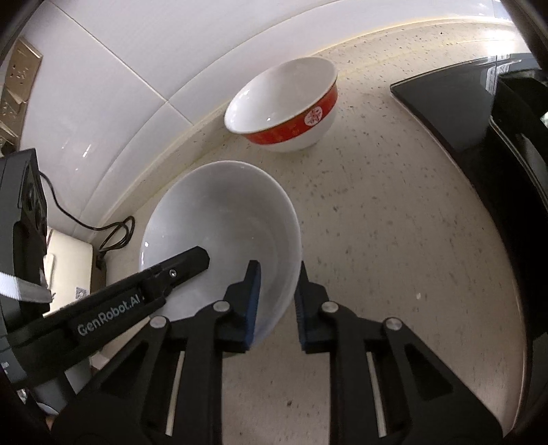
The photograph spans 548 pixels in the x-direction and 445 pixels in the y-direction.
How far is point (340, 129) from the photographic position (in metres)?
0.204

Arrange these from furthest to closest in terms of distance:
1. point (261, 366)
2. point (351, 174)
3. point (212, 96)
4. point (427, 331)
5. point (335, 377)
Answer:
point (212, 96)
point (351, 174)
point (261, 366)
point (427, 331)
point (335, 377)

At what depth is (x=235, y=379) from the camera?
0.489 ft

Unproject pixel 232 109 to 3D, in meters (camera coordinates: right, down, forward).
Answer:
(-0.040, -0.104, 0.177)

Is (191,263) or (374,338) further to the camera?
(191,263)

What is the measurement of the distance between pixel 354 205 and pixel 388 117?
111 mm

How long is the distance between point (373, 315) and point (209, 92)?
0.927ft

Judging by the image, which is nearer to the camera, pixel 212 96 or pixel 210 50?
pixel 210 50

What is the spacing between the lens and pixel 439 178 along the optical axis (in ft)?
0.449

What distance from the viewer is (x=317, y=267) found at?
0.535 ft

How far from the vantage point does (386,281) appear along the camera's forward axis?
0.434 ft

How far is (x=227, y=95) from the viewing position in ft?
0.733

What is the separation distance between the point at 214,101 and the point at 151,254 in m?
0.200

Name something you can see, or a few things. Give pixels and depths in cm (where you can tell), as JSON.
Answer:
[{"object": "red band", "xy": [289, 129]}, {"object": "counter", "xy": [394, 240], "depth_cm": 14.1}, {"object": "black hob", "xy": [456, 113]}, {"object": "wall socket", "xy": [17, 79]}]

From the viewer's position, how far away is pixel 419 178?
0.480 feet

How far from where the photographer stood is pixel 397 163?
0.161m

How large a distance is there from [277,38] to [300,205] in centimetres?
19.3

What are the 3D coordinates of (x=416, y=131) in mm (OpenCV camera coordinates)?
(140, -87, 161)
